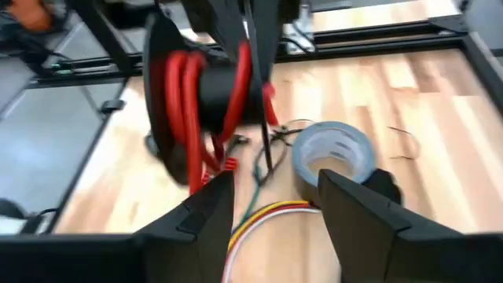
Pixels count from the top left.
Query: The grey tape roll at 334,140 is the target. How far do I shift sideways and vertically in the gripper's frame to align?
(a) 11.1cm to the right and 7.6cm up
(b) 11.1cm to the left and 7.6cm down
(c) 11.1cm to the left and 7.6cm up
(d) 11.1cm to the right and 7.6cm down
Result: d
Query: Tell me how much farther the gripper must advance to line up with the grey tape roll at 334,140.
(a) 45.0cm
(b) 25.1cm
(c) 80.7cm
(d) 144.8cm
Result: b
